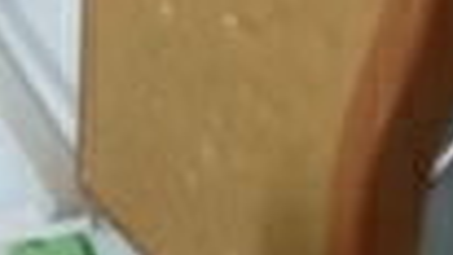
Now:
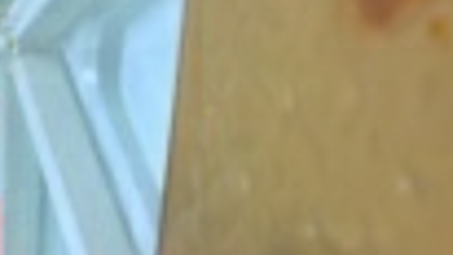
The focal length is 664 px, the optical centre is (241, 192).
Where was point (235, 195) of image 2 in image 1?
[158, 22]
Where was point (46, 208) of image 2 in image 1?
out of view
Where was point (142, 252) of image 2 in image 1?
[60, 125]
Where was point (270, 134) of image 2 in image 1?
out of view
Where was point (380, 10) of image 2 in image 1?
out of view
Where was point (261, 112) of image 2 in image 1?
out of view
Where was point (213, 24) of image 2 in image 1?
out of view
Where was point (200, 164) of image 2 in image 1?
[119, 12]
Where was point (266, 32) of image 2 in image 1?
out of view
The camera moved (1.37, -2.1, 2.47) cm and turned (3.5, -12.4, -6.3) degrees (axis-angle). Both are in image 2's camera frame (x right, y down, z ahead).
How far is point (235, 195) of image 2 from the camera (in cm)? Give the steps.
Match in image 1: (158, 22)
Lens distortion: small
Corrected for the turn = (158, 22) rotated by (-3.5, 12.4, 6.3) degrees = (319, 65)
Disparity in y = 65 - 195 = -130 px
Pixels from centre = 65 - 192 = -127 px
Depth = (focal length * move down - pixels from centre * move ahead) / disparity = (664 * (-2.1) - (-127) * 2.47) / (-130) = (-1394.4 - (-313.69)) / (-130) = -1080.71 / (-130) = 8.3 cm
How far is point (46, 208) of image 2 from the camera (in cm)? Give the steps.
Match in image 1: out of view, so can't triangulate
Estimated depth: about 18.7 cm
